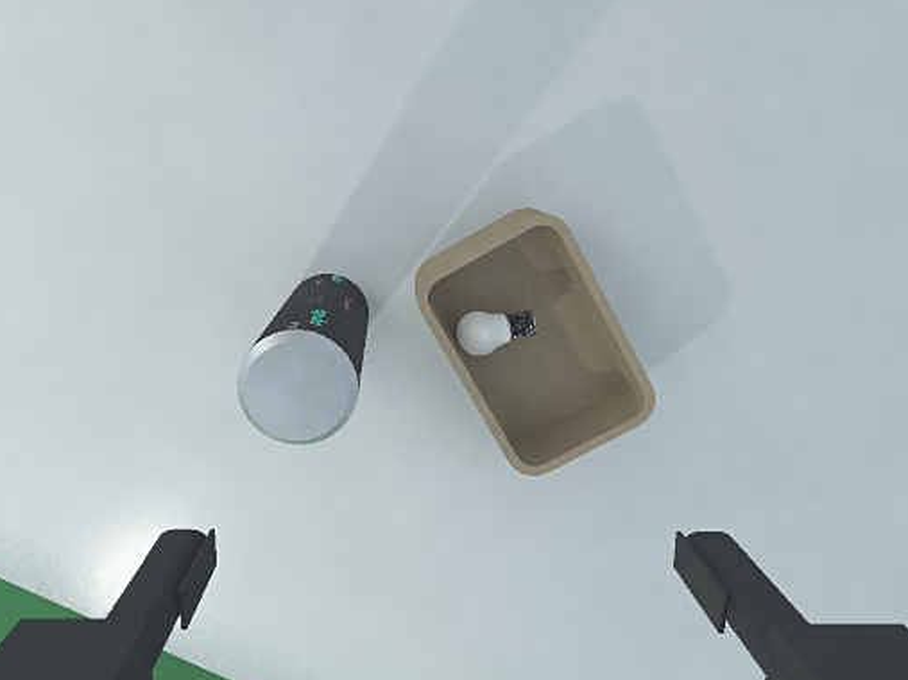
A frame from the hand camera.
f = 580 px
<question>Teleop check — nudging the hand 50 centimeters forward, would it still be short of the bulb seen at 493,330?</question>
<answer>No.</answer>
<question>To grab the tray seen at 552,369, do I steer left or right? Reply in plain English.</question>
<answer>Horizontally, the tray seen at 552,369 is offset from the gripper to the right.</answer>
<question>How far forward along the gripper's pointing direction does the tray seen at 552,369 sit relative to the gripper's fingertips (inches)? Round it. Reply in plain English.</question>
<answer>Counting only the direction the gripper points, the tray seen at 552,369 is ahead of the jaw tips by 10 inches.</answer>
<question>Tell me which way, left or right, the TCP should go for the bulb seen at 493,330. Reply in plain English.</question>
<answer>The bulb seen at 493,330 is positioned to the gripper's right.</answer>
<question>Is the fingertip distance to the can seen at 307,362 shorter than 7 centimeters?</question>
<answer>No.</answer>
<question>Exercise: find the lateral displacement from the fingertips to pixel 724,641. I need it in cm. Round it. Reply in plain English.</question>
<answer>Lining my fingers up with pixel 724,641 takes a sideways move of 23 centimeters to the right.</answer>
